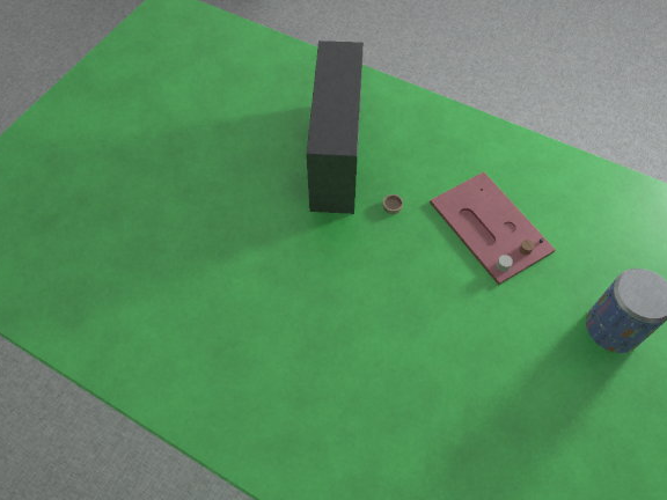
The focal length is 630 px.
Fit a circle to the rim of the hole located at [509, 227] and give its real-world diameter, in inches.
About 0.8 inches
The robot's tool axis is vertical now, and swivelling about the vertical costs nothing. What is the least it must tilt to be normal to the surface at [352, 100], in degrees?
About 0 degrees
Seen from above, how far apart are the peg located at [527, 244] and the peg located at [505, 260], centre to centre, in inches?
About 1.8 inches
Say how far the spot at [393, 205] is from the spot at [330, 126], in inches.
About 6.9 inches
